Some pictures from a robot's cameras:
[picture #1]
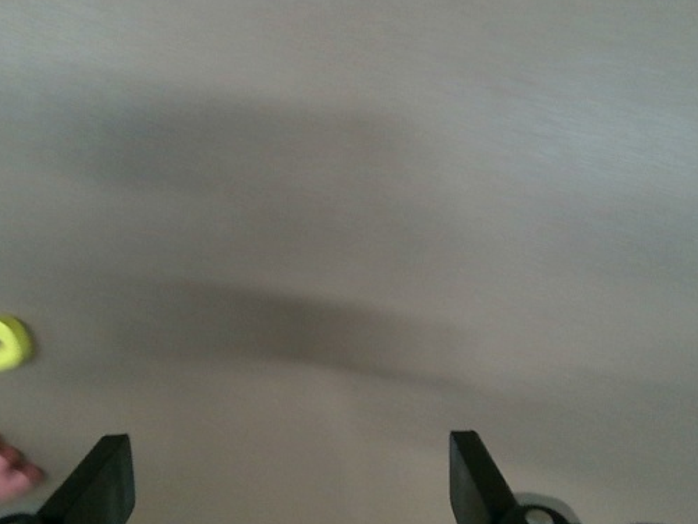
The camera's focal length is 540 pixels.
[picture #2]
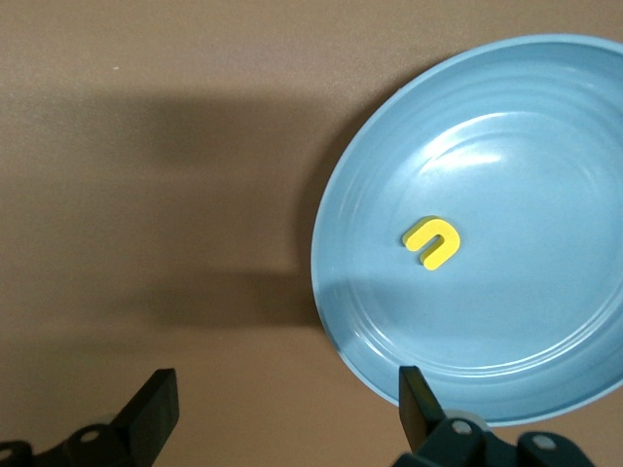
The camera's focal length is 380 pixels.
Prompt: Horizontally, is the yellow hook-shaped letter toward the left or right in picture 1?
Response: left

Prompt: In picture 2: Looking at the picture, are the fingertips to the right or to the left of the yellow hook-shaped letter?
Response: left

